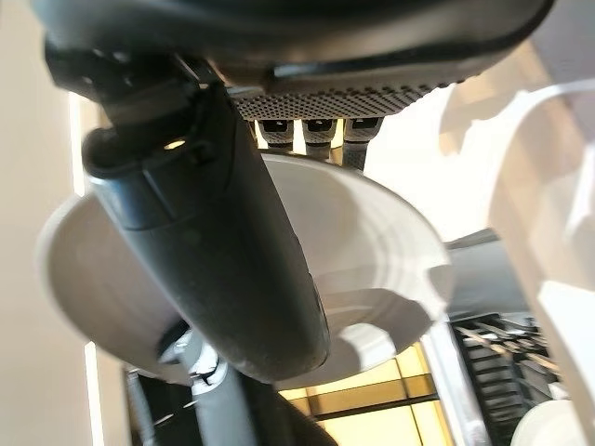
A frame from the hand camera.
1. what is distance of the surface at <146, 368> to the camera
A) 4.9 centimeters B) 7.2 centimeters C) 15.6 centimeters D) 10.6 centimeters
C)
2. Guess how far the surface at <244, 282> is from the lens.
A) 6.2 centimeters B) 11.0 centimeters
A)
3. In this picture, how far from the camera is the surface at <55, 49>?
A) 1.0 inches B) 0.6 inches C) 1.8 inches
C)
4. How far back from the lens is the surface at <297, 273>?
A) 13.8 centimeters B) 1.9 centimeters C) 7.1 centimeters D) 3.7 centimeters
C)
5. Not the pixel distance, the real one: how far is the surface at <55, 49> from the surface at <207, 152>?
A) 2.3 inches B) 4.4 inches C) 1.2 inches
C)
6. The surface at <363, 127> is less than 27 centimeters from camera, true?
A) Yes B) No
A)
